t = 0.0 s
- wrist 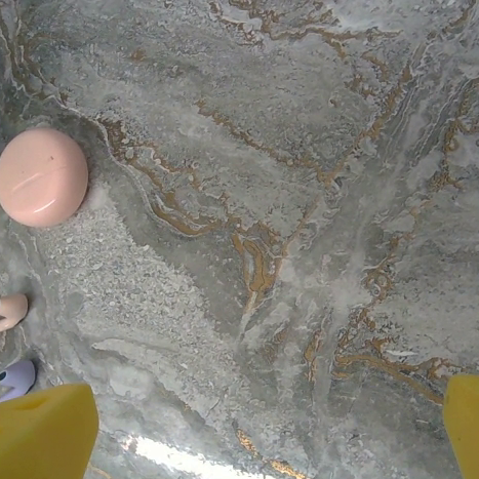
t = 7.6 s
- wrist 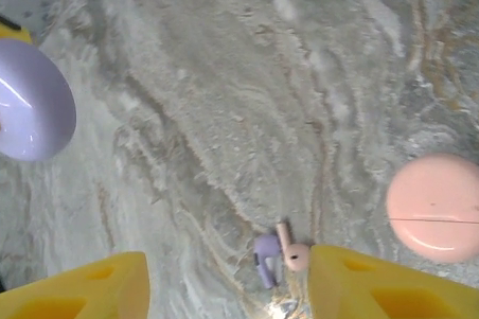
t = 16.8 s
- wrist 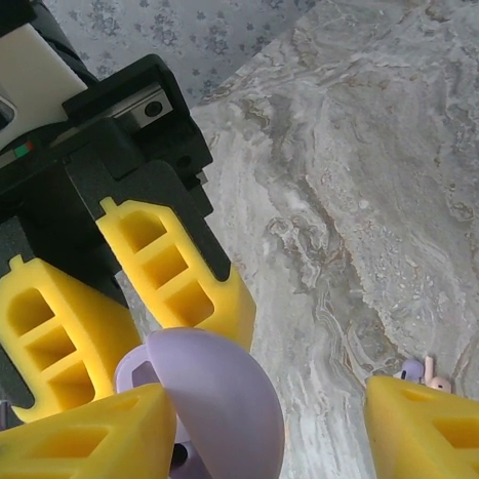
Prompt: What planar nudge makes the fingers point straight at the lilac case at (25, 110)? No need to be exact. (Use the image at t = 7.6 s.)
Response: Go 7cm left and 1cm up.

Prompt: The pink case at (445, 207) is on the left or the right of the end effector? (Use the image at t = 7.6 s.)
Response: I'm going with right.

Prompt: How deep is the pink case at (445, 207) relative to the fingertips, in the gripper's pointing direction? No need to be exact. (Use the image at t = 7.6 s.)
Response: Approximately 8cm.

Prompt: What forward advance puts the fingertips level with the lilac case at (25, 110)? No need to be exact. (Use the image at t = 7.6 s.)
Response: 6cm ahead.

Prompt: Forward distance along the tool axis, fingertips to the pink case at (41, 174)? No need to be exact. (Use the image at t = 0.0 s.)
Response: 12cm or so.

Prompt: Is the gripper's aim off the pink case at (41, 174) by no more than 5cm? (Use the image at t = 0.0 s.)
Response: Nope

